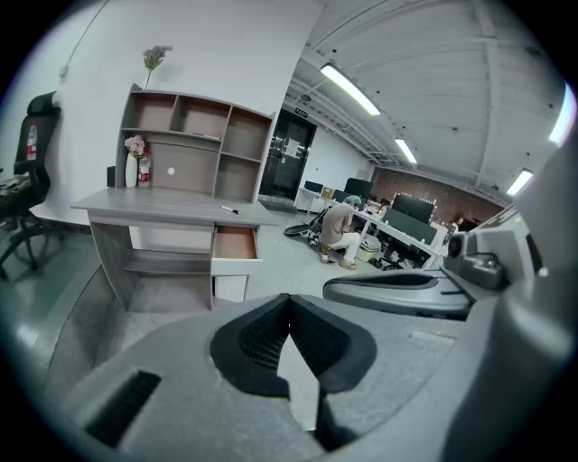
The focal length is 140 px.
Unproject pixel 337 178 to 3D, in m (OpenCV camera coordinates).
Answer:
(1.683, -1.847, 4.569)

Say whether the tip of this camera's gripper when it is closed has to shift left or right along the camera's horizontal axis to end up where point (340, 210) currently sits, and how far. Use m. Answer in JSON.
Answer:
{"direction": "right", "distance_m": 0.607}

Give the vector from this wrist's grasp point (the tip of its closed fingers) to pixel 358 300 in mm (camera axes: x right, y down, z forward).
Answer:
(37, -7, -32)

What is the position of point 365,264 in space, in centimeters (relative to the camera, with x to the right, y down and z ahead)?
(129.5, 61.1, 214.4)

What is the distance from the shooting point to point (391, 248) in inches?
100.35

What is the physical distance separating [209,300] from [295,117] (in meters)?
4.456

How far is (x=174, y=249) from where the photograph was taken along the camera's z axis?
0.829 m

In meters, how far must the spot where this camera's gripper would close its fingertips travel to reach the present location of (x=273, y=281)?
1.236

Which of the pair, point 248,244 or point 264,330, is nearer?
point 264,330

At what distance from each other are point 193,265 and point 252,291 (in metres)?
0.527

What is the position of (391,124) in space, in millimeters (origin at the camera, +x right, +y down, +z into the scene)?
(2372, -2462, 2279)

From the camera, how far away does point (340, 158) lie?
431.7 cm

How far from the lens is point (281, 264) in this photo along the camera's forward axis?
60.18 inches

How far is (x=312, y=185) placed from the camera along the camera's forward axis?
11.839ft

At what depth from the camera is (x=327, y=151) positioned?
4.024 metres

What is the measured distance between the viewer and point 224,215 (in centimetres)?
55.6

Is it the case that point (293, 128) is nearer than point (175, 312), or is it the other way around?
point (175, 312)

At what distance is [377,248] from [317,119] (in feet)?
11.881

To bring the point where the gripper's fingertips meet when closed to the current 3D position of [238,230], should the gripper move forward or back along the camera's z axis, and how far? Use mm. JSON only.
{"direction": "forward", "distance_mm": 579}

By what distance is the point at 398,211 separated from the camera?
5.707 feet

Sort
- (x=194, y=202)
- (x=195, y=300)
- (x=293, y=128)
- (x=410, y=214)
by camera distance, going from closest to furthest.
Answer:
(x=194, y=202)
(x=195, y=300)
(x=410, y=214)
(x=293, y=128)

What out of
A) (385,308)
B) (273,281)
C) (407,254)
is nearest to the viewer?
(385,308)

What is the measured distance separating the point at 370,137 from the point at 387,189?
240.1 centimetres

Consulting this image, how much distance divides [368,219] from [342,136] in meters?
3.289

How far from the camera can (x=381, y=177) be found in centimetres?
494.4

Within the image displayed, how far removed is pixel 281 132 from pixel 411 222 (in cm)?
371.1

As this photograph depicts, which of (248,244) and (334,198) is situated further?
(334,198)
